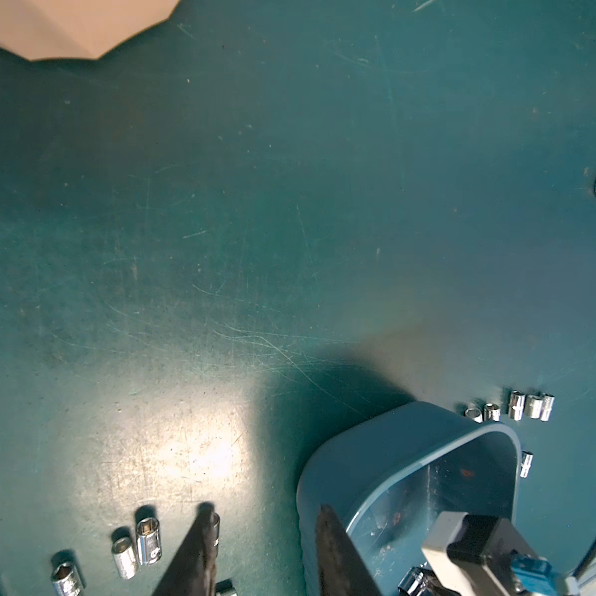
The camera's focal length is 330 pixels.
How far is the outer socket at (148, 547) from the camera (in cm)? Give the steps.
Physical span: about 3.0 cm
Edge pixels: (145, 518), (150, 565)
Apparent span = sqrt((150 - 145)^2 + (565 - 518)^2) = 47 px
Distance = focal length * physical span / apparent span = 330 * 3.0 / 47 = 21.1 cm
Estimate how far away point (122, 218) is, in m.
0.159
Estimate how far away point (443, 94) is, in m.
0.218
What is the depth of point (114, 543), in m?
0.195
